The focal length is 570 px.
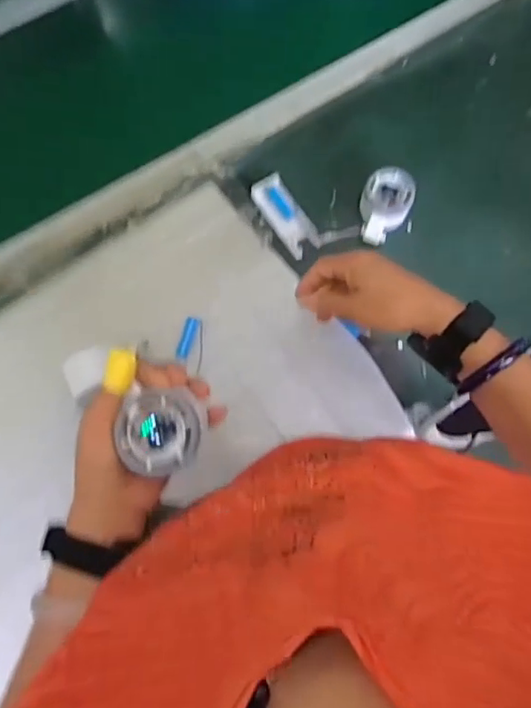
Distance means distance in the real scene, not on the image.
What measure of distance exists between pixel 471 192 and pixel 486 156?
0.182 feet

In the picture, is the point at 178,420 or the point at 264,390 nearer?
the point at 178,420

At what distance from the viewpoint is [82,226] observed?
684 mm

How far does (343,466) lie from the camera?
347 millimetres

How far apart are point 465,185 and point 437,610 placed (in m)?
0.595

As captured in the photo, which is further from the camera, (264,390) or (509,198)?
(509,198)

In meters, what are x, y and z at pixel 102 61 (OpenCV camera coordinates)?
(-0.227, -0.414, 0.753)

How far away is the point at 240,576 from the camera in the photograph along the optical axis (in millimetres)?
308

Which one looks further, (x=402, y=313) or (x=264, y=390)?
(x=264, y=390)

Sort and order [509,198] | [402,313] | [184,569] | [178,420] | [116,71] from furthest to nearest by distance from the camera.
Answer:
1. [116,71]
2. [509,198]
3. [402,313]
4. [178,420]
5. [184,569]

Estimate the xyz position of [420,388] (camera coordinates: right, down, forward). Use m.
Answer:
(0.175, 0.033, 0.646)

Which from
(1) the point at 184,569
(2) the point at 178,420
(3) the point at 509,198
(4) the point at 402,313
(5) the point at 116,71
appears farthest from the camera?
(5) the point at 116,71

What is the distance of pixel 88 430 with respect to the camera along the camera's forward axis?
412 millimetres

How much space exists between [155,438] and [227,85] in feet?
2.078

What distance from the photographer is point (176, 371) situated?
42.3 cm

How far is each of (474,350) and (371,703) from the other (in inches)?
11.33

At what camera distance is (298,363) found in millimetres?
625

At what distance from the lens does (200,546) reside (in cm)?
33.6

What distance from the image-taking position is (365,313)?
19.09 inches

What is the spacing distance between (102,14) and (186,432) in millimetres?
630

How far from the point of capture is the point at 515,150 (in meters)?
0.705

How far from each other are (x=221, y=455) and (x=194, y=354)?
11.4 centimetres

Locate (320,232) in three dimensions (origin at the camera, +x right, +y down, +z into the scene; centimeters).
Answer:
(6.8, -15.2, 67.6)
